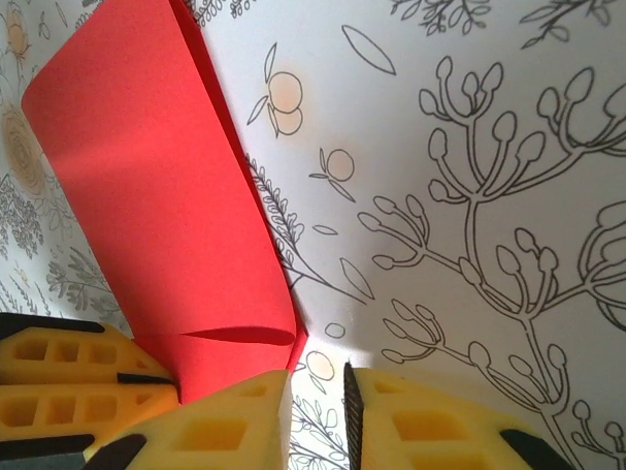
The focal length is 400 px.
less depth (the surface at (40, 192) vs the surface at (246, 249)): the surface at (246, 249)
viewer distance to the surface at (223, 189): 109 millimeters
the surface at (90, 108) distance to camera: 135 millimeters
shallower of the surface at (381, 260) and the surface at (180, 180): the surface at (381, 260)
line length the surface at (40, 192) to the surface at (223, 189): 130 millimeters
